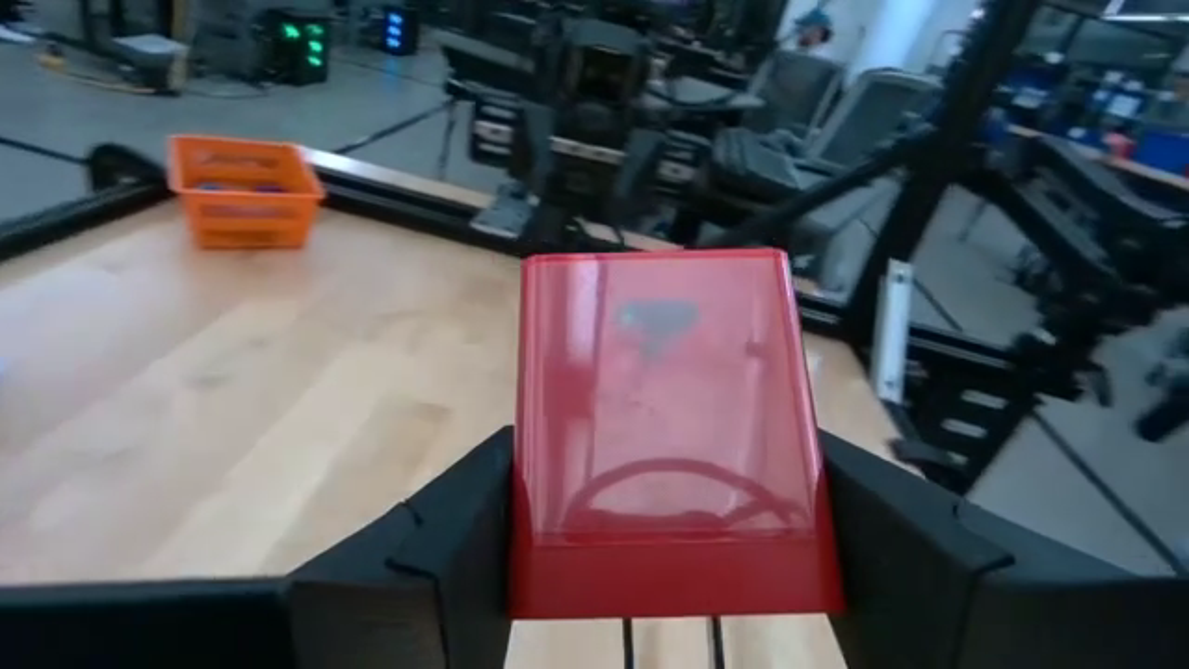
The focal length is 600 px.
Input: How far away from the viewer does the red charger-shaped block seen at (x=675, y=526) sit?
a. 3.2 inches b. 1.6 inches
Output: a.
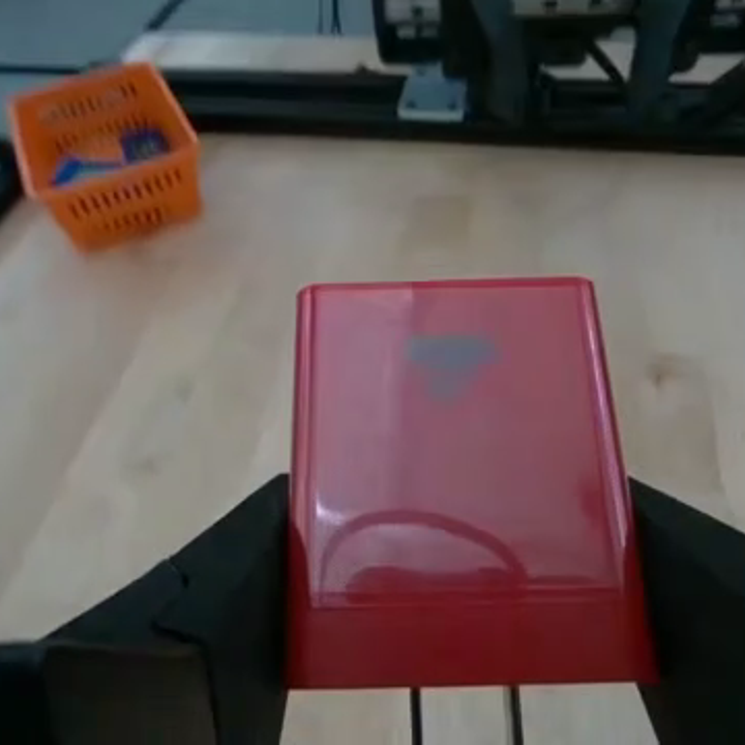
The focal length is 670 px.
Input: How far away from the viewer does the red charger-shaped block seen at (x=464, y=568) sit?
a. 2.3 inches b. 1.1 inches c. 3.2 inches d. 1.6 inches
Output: c.
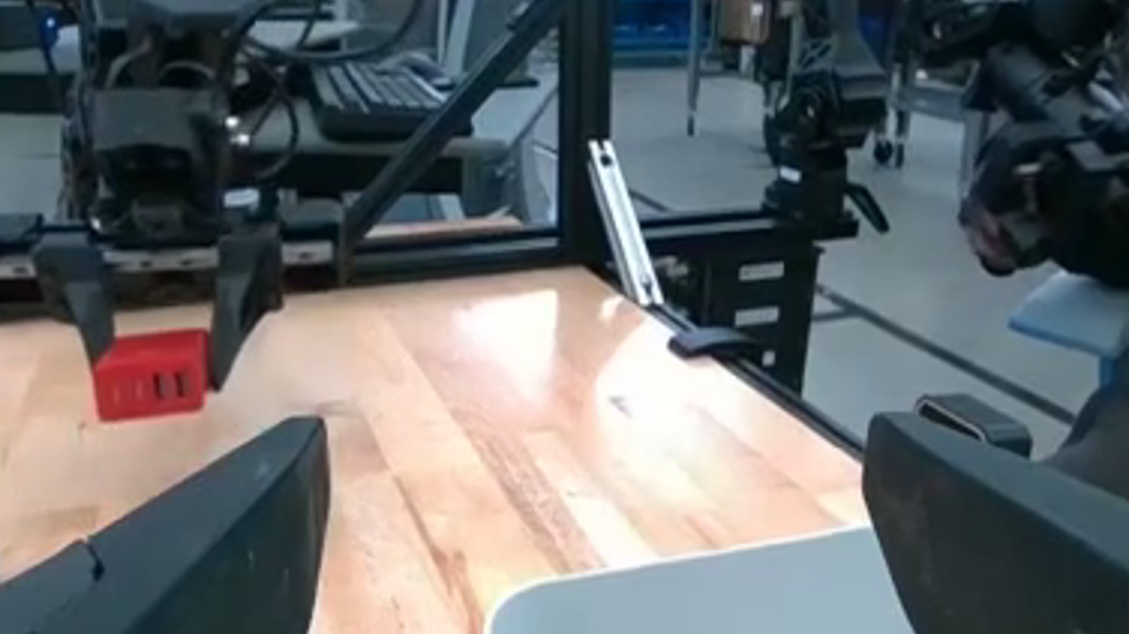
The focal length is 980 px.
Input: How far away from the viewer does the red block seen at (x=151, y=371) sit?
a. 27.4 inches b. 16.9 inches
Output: b.
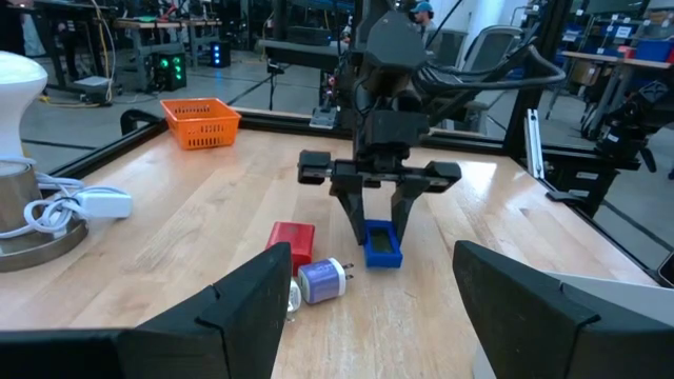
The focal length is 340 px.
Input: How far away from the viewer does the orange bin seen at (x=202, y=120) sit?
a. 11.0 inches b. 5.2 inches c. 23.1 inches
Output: c.
